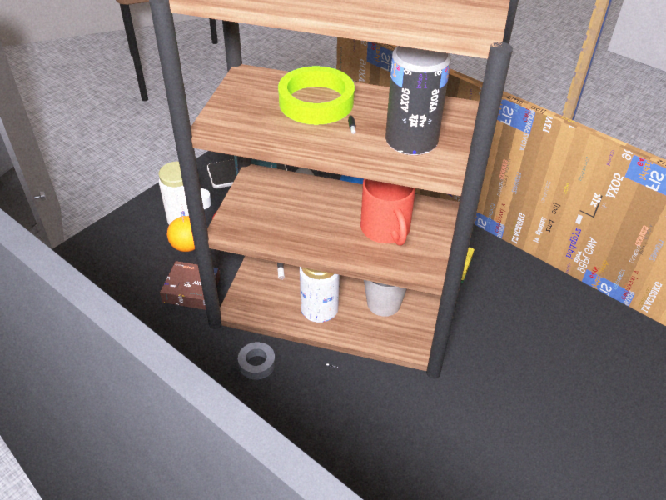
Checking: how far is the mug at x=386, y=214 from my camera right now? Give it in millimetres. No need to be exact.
951
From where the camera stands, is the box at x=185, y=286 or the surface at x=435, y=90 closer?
surface at x=435, y=90
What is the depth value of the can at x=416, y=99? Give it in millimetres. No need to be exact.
781
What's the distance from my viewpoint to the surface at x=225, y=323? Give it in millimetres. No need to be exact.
1123
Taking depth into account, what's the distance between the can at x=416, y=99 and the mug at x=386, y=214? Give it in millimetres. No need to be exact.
210
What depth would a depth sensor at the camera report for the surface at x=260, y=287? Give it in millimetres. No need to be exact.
1167
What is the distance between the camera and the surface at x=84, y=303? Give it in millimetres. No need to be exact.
458
